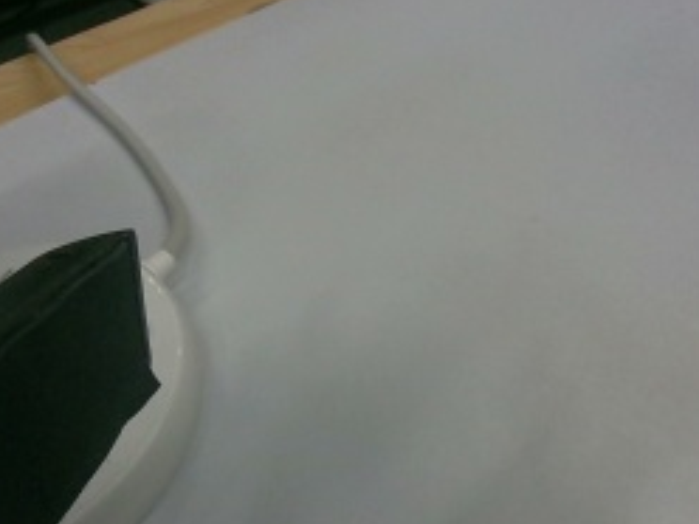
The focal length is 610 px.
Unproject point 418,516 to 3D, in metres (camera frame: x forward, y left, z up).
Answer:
(0.192, -0.022, -0.079)

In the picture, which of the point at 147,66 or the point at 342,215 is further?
the point at 147,66

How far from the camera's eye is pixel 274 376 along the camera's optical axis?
0.741 feet

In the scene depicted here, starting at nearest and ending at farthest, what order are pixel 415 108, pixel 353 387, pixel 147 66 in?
pixel 353 387 < pixel 415 108 < pixel 147 66

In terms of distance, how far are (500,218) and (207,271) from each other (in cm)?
13.1

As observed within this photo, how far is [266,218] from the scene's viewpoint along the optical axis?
0.916 ft

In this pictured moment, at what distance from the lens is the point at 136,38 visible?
398 mm

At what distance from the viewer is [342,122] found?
0.324 metres

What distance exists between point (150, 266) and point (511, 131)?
19.3cm

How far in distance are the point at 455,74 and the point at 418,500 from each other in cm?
24.7

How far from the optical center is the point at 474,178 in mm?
292

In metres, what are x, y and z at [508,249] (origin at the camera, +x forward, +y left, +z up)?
(0.262, -0.069, 0.006)

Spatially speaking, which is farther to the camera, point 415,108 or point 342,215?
point 415,108

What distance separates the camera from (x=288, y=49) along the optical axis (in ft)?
1.229

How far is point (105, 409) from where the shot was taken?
81mm

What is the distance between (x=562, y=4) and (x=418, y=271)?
0.265 metres

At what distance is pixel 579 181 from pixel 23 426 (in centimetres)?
27.2

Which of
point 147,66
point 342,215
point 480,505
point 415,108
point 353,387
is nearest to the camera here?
point 480,505

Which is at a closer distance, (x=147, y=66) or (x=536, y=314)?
(x=536, y=314)

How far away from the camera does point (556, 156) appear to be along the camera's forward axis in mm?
302

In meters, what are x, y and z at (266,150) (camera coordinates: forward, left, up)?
(0.310, 0.041, 0.057)

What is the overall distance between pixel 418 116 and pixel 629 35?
0.553ft

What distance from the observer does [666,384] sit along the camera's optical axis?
217 millimetres
